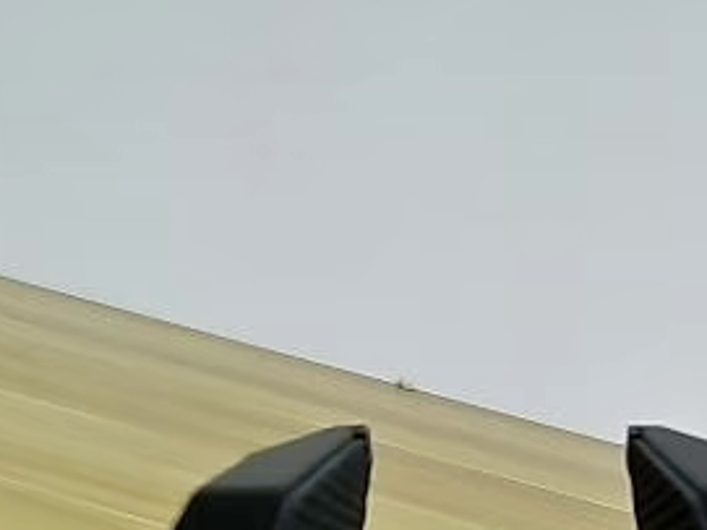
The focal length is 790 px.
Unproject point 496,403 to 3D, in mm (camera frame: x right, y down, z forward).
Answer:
(136, 132, 740)

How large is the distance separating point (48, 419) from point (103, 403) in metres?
0.050

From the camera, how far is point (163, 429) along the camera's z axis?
0.512 metres

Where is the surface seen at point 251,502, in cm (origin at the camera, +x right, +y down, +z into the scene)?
(-0.9, 2.2, 7.3)

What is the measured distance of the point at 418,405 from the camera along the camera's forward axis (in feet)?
2.281

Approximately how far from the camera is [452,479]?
1.650ft

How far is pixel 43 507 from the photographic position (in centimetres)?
37.0

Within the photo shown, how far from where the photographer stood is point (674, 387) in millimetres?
684

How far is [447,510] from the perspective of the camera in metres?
0.448

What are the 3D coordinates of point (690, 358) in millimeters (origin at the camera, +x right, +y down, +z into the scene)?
(305, 83, 680)

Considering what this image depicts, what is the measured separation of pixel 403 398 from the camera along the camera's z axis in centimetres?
72.2

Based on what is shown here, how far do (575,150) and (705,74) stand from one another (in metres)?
0.129

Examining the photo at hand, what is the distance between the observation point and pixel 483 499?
1.551 ft

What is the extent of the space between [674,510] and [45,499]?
0.359 m

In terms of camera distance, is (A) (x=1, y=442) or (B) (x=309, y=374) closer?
(A) (x=1, y=442)

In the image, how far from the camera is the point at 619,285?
0.702 metres

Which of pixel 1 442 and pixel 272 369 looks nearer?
pixel 1 442

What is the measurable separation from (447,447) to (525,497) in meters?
0.092

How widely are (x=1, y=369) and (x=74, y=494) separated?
0.707ft

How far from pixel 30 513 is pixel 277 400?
0.270 m

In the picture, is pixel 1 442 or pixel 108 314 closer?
pixel 1 442
